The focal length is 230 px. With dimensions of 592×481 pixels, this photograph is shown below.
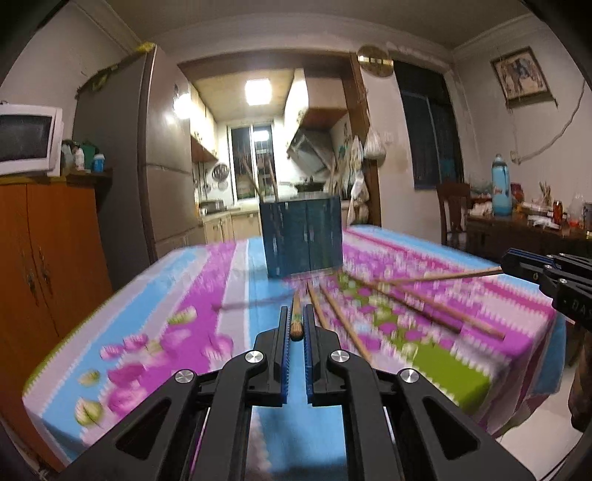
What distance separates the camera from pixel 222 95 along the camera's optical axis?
7.519 feet

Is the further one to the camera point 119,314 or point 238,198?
point 238,198

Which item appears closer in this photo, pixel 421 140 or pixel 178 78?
pixel 178 78

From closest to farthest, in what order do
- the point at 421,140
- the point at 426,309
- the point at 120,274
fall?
the point at 426,309 < the point at 120,274 < the point at 421,140

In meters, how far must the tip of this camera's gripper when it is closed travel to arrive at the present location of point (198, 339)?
0.16

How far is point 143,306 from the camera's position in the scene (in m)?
0.32

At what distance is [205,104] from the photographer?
2.42 metres

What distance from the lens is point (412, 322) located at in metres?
0.22

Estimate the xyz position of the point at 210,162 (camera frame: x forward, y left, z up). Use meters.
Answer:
(3.343, 1.377, 1.448)

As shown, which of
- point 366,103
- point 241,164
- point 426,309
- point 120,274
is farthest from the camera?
point 241,164

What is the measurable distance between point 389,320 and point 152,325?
304 millimetres

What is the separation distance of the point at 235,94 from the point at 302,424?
10.423 feet

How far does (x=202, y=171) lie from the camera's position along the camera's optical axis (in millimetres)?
3336

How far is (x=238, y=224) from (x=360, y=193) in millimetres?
2043

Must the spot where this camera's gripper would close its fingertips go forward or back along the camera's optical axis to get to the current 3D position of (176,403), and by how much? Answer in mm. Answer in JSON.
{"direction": "back", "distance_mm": 84}

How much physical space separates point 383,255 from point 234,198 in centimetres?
342.6

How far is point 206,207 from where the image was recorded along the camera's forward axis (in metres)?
2.96

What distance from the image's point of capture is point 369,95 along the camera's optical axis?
1431 mm

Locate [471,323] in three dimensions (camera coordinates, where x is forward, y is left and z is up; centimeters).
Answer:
(18.8, -19.6, -8.0)

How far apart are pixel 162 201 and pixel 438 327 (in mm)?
1102

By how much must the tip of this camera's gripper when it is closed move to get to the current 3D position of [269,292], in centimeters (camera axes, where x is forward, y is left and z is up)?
(22.1, 3.9, -2.8)

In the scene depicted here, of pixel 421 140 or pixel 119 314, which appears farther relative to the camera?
pixel 421 140

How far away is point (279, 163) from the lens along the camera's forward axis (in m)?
3.63

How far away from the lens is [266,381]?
0.210 ft

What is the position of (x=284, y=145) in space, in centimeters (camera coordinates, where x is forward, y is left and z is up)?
(353.2, 17.0, 177.1)

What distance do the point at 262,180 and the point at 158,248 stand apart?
3064 millimetres

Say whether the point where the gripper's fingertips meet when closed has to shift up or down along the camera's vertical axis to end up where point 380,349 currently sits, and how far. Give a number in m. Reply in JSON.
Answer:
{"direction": "down", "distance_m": 0.057}
